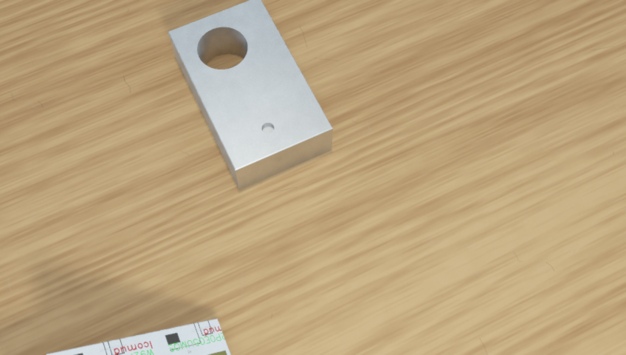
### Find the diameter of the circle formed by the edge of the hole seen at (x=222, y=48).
Approx. 30 millimeters

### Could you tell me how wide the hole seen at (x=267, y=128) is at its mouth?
Approx. 7 millimeters

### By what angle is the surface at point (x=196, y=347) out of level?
Approx. 35 deg

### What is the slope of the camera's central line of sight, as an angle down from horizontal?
Approx. 66 deg

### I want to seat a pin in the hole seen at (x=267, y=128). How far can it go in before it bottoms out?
Approx. 5 millimeters

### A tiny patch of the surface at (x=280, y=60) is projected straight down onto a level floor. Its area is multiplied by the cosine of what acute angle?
Approx. 0 deg

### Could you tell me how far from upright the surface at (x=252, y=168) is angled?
Approx. 0 deg

